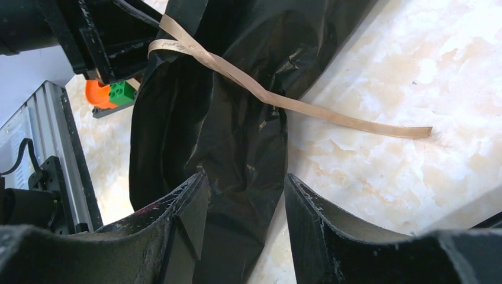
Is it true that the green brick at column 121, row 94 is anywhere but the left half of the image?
no
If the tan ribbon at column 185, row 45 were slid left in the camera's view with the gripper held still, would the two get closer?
no
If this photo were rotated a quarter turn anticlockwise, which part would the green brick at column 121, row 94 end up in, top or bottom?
bottom
